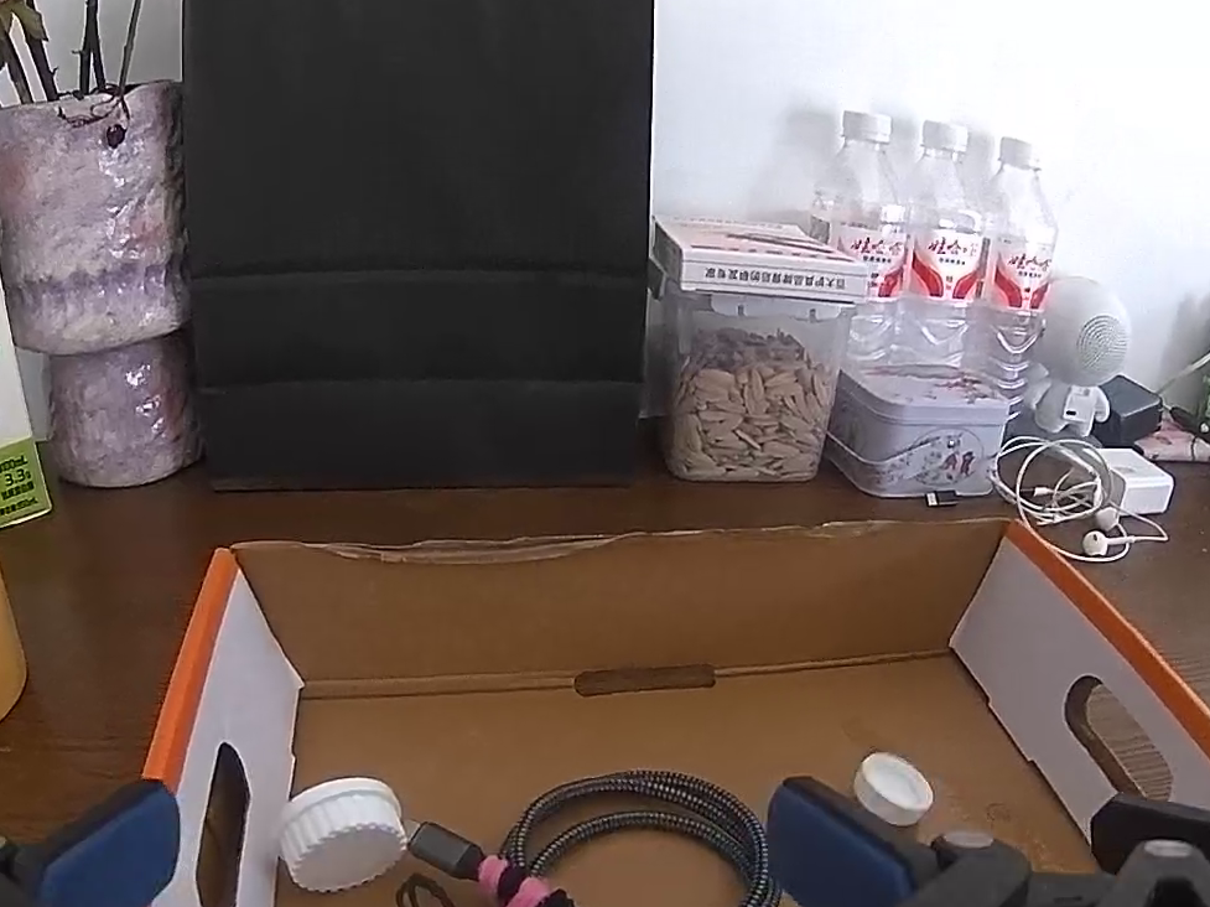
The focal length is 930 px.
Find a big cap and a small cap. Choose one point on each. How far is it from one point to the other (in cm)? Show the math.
Big cap: at (344, 832), depth ≈ 26.0 cm
Small cap: at (892, 788), depth ≈ 29.5 cm
Difference across the image ≈ 18.4 cm
Depth difference = 29.5 - 26.0 = 3.5 cm
Straight-line distance = sqrt(difference across the image^2 + depth difference^2) = sqrt(18.4^2 + 3.5^2) = 18.7 cm
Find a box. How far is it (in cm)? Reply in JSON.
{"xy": [256, 672], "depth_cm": 32.0}
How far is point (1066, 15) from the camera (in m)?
0.487
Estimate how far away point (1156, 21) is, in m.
0.478
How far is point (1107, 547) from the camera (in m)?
0.470
